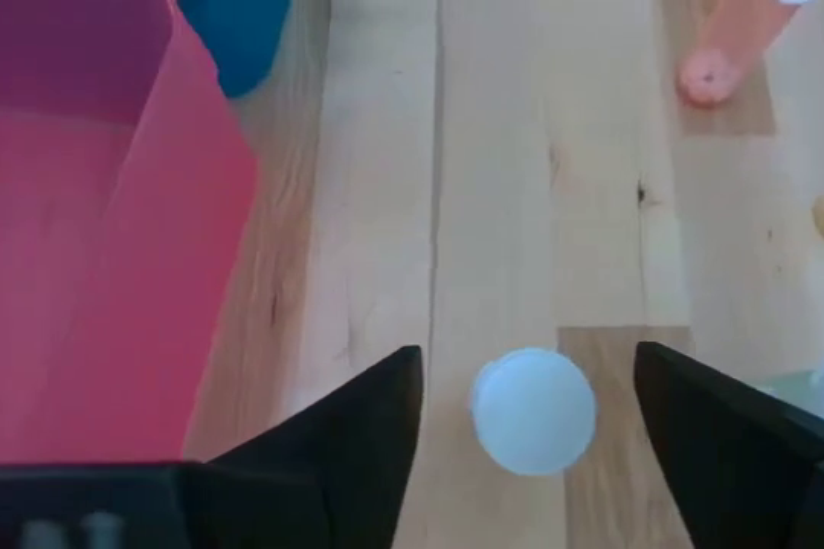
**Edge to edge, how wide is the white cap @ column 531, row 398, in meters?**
Measured across, the white cap @ column 531, row 398 comes to 0.025 m.

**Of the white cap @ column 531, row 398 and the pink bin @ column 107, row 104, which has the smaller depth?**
Of the white cap @ column 531, row 398 and the pink bin @ column 107, row 104, the lower depth value goes to the white cap.

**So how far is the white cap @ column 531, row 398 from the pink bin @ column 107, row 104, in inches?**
A string stretched from the white cap @ column 531, row 398 to the pink bin @ column 107, row 104 would measure 7.3 in.

